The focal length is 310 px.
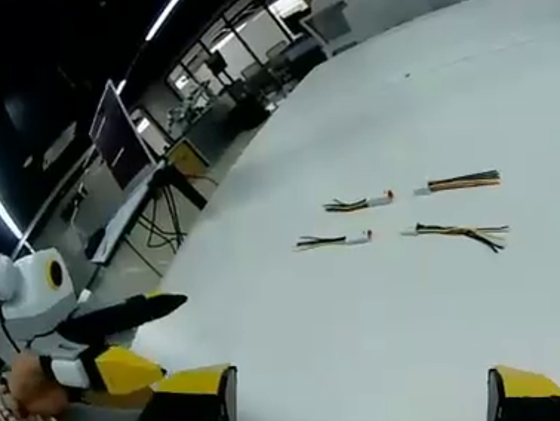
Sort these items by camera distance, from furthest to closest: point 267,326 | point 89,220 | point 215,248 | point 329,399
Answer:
point 89,220 > point 215,248 > point 267,326 > point 329,399

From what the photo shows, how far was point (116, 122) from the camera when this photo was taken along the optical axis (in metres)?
0.702

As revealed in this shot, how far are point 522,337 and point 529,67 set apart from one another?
36.7 cm

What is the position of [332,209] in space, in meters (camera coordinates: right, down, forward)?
(0.061, -0.001, 0.360)

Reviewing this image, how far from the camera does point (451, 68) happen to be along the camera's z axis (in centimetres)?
42.2

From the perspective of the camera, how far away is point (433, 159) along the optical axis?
0.296 metres

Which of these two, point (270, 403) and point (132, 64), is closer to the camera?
point (270, 403)

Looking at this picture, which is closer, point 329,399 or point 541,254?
point 541,254

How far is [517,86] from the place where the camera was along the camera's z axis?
277 millimetres

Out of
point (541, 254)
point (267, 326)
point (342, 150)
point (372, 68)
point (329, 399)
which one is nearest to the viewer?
point (541, 254)

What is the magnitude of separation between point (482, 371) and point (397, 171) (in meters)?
0.236

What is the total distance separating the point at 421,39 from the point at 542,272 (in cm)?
71.5

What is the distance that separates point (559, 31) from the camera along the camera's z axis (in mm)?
292

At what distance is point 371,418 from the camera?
0.161 metres

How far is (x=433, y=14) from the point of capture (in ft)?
2.630

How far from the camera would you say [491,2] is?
0.588 metres

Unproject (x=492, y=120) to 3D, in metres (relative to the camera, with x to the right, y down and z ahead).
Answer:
(0.222, -0.104, 0.271)

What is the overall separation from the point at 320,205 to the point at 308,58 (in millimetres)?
4559

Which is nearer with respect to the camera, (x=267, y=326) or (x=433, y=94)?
(x=267, y=326)

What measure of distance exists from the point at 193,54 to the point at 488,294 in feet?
21.832

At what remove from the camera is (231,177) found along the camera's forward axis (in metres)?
0.783

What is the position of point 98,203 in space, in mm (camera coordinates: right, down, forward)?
(-3091, -167, 4633)

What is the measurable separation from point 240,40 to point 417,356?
19.877ft
